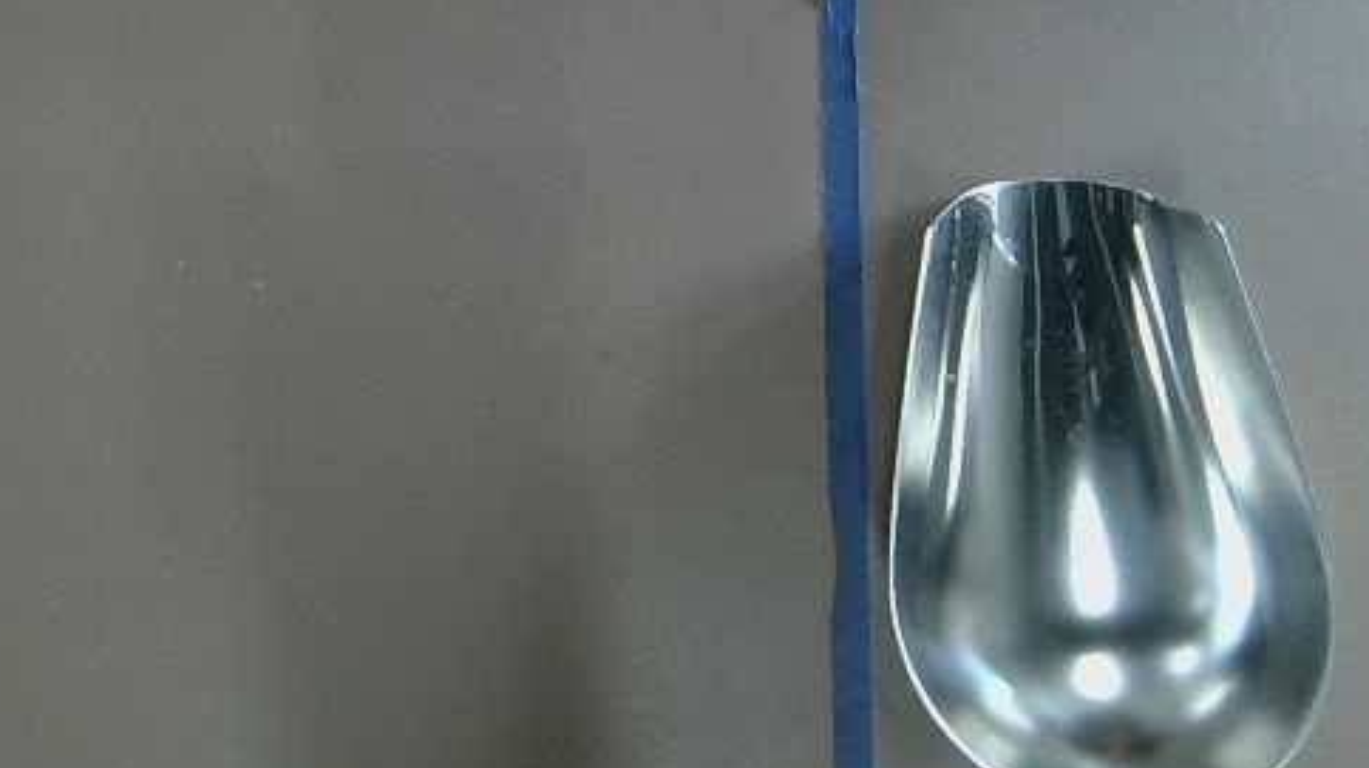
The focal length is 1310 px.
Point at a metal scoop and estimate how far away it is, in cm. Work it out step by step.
Location: (1115, 599)
Edge pixels: (891, 538), (1319, 538)
Apparent span = 1319 - 891 = 428 px
True span ~ 10.1 cm
Depth = focal length * true span / apparent span = 1310 * 10.1 / 428 = 30.9 cm
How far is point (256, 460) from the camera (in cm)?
36.1
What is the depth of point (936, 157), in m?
0.342
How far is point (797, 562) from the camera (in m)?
0.345
